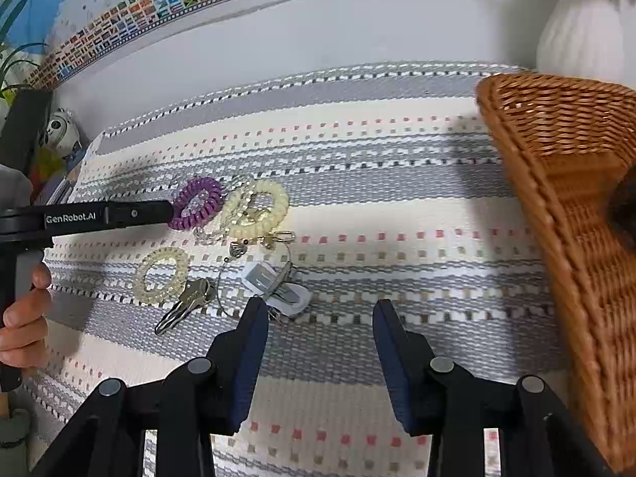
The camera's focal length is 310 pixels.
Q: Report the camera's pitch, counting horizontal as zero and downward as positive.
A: Roughly 54 deg
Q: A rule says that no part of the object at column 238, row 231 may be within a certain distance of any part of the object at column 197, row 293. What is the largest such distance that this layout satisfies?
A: Roughly 3.9 centimeters
